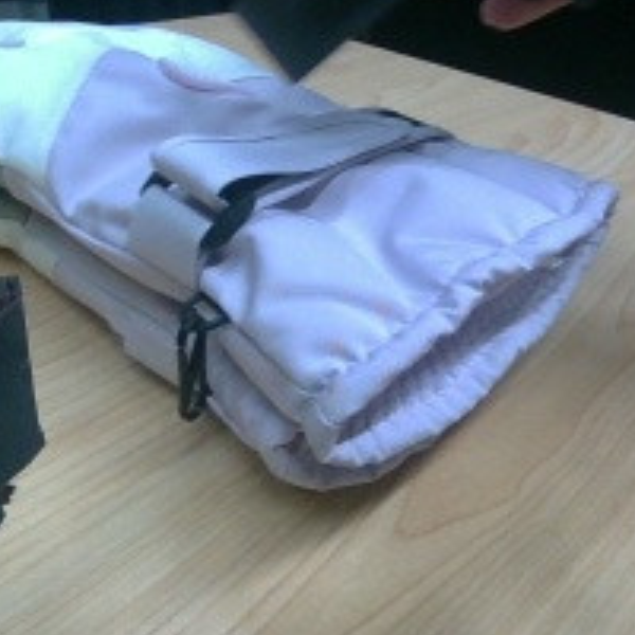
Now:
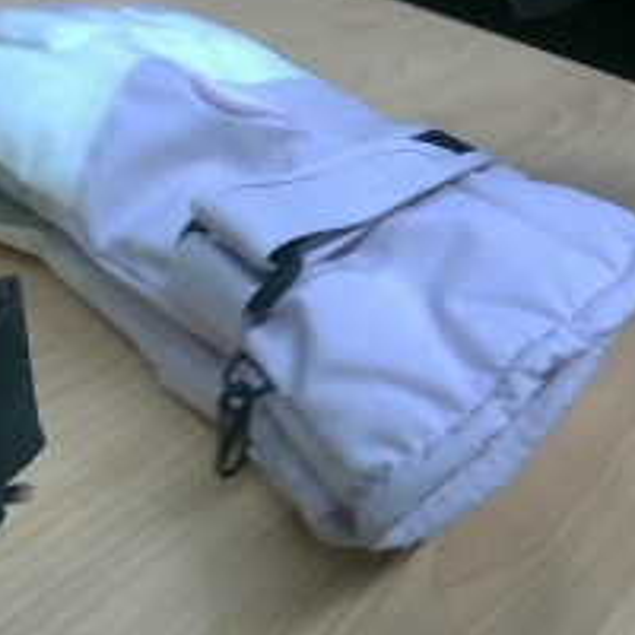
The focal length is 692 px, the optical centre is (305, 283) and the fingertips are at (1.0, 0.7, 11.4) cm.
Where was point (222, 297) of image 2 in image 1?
[179, 239]
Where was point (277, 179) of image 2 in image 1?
[234, 138]
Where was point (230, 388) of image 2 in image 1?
[185, 324]
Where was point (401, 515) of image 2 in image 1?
[348, 422]
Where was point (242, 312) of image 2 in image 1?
[197, 251]
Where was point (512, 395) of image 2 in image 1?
[454, 303]
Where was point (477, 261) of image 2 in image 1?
[425, 204]
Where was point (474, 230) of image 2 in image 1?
[424, 180]
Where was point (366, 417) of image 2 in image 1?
[312, 328]
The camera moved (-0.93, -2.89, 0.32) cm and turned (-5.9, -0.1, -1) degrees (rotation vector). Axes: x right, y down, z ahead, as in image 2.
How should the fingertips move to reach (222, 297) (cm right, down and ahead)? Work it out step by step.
In image 1: (179, 239)
Lens distortion: small
Without the rotation = (179, 239) rotated by (5.9, 0.1, 1) degrees = (180, 165)
Parallax in y = 165 - 297 = -132 px
Pixels from centre = 165 - 283 = -118 px
Depth = (focal length · move down - pixels from centre · move ahead) / parallax = (692 · (-2.89) - (-118) · 0.32) / (-132) = (-1999.88 - (-37.76)) / (-132) = -1962.12 / (-132) = 14.9 cm
Right of the camera = (x - centre x) · depth / focal length = (222 - 305) · 14.9 / 692 = -1.8 cm
Down from the camera = (y - centre y) · depth / focal length = (297 - 283) · 14.9 / 692 = 0.3 cm
From the fingertips = (right, down, depth) - fingertips = (-1.8, 0.3, 14.9) - (1.0, 0.7, 11.4) = (-2.8, -0.4, 3.5) cm
Would the fingertips close on that exact spot? no
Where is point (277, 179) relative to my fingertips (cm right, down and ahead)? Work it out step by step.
In image 1: (234, 138)
Lens distortion: small
Without the rotation = (234, 138) rotated by (5.9, 0.1, 1) degrees = (237, 60)
Parallax in y = 60 - 179 = -119 px
Pixels from centre = 60 - 283 = -223 px
Depth = (focal length · move down - pixels from centre · move ahead) / parallax = (692 · (-2.89) - (-223) · 0.32) / (-119) = (-1999.88 - (-71.36)) / (-119) = -1928.52 / (-119) = 16.2 cm
Right of the camera = (x - centre x) · depth / focal length = (277 - 305) · 16.2 / 692 = -0.7 cm
Down from the camera = (y - centre y) · depth / focal length = (179 - 283) · 16.2 / 692 = -2.4 cm
From the fingertips = (right, down, depth) - fingertips = (-0.7, -2.4, 16.2) - (1.0, 0.7, 11.4) = (-1.7, -3.1, 4.8) cm
Would the fingertips close on that exact spot? no
